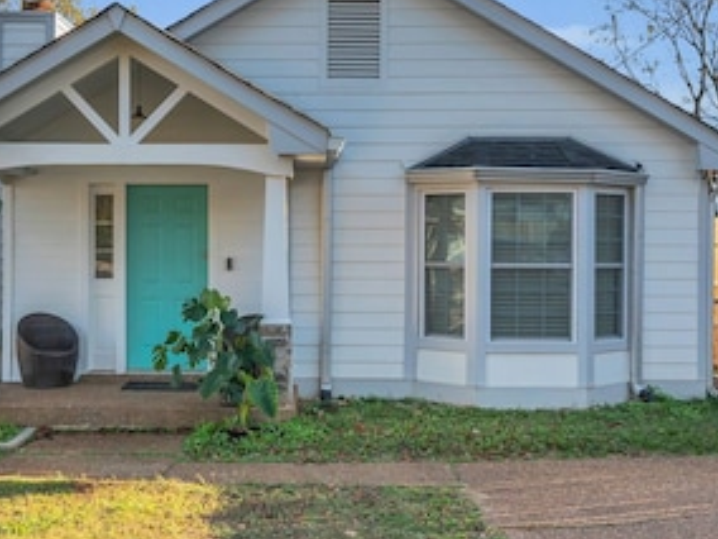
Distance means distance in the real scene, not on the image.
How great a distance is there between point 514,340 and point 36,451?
477cm

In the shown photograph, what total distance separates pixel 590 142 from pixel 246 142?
3.65 m

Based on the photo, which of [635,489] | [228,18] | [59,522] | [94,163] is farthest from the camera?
[228,18]

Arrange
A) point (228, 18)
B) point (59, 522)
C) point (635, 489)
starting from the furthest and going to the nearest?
1. point (228, 18)
2. point (635, 489)
3. point (59, 522)

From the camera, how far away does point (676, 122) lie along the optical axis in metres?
11.3

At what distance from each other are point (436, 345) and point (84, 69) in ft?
14.6

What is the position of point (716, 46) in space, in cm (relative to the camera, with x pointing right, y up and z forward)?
(908, 568, 2794)

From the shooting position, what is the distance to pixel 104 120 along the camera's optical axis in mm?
10377

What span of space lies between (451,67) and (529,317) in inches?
110

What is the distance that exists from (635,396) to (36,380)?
618 centimetres

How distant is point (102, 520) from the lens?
6.34 meters

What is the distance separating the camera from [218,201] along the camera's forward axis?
11331 millimetres

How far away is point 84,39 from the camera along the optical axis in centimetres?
923

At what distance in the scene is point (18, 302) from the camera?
11202mm

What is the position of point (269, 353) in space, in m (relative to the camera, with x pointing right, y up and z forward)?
(-0.79, -0.73, 9.32)

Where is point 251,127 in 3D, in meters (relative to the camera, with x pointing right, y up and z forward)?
(-1.00, 1.31, 9.85)

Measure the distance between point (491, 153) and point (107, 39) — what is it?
3.99 metres

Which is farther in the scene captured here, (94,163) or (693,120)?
(693,120)

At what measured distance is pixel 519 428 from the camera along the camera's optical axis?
9502 millimetres

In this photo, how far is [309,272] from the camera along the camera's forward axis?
36.9ft

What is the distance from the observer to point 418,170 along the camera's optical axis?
11.0m

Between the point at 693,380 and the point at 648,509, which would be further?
the point at 693,380

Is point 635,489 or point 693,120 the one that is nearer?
point 635,489
